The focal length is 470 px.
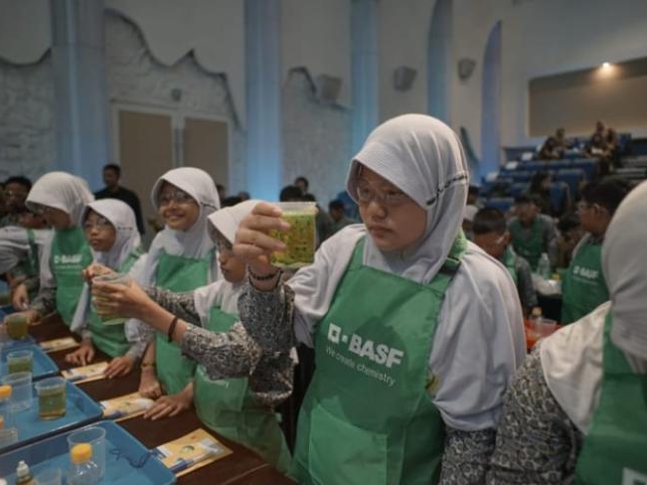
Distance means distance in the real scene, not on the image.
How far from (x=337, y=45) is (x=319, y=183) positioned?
3.28 meters

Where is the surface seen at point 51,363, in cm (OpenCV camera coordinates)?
(-122, 54, 207)

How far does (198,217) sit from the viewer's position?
231 cm

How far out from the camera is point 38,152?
6551 mm

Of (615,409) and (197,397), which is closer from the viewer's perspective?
(615,409)

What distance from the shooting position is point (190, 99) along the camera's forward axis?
8404 millimetres

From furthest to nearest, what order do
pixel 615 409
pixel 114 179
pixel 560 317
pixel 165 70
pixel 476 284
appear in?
pixel 165 70 → pixel 114 179 → pixel 560 317 → pixel 476 284 → pixel 615 409

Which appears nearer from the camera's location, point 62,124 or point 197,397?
point 197,397

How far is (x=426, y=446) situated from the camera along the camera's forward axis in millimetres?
1177

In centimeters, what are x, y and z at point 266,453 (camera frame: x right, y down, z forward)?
(-21, 78, 171)

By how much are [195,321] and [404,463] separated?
3.66 feet

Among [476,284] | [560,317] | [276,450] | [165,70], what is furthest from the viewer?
[165,70]

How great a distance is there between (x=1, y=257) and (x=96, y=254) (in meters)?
1.19

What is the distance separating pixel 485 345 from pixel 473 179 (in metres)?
15.6

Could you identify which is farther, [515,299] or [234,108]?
[234,108]

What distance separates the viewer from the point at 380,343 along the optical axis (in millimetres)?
1195

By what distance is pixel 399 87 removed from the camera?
12.2 metres

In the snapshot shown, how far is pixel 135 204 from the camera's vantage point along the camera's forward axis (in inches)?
249

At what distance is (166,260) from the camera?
90.2 inches

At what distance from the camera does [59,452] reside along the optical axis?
1.42m

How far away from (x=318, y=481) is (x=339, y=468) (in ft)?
0.36

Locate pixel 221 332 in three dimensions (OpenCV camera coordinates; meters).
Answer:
(-0.36, 0.31, 1.62)

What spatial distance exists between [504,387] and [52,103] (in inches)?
290
